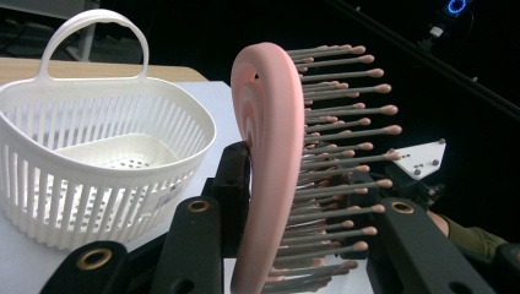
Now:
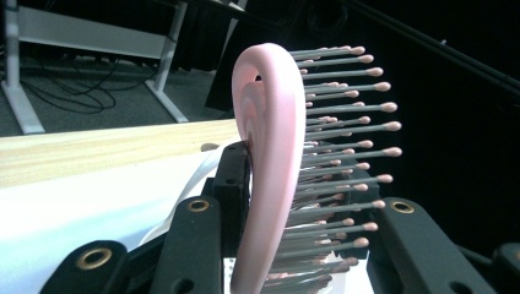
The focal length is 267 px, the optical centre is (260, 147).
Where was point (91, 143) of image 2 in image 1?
out of view
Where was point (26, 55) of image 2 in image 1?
out of view
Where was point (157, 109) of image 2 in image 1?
hidden
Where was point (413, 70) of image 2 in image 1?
[334, 35]
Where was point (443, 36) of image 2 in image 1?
[358, 3]
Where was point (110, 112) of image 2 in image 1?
hidden
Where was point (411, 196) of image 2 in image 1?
hidden
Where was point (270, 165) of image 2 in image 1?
moved
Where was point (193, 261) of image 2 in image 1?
on the gripper
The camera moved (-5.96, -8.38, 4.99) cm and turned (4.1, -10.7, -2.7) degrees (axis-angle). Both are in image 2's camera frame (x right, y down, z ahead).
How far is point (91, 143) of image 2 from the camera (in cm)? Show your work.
In image 1: out of view, so can't triangulate
Depth ≈ 34.6 cm
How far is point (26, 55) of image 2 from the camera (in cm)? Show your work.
In image 1: out of view, so can't triangulate
Depth ≈ 147.4 cm
